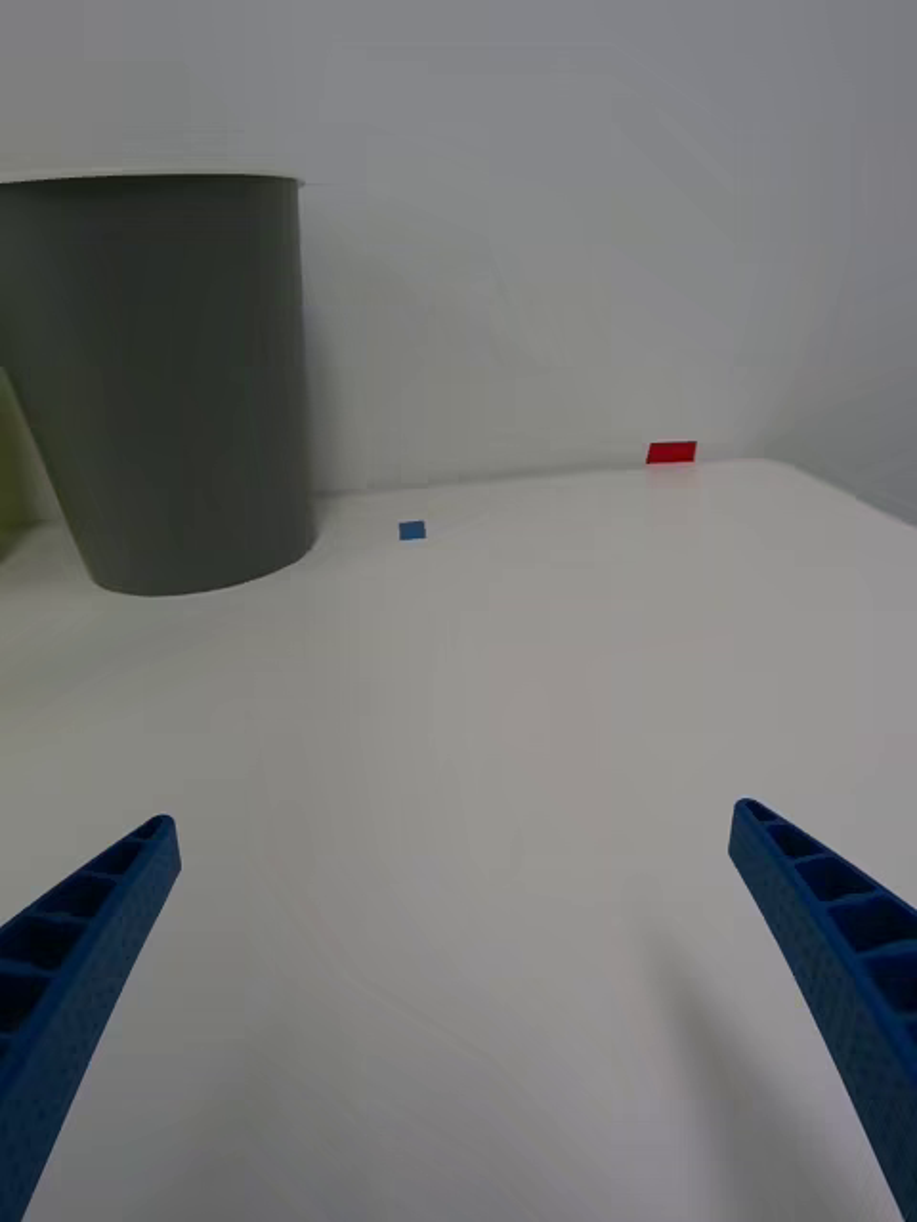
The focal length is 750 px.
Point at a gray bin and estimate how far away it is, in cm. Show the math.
Position in the image: (161, 373)
Endpoints: (144, 176), (166, 595)
Size in the image = √((166 − 144)² + (595 − 176)²) = 420 px
Real size ≈ 23.0 cm
Distance = focal length × real size / size in the image = 750 × 23.0 / 420 = 41.1 cm
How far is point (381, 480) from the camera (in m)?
0.644
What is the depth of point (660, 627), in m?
0.397
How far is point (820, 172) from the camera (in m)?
0.575
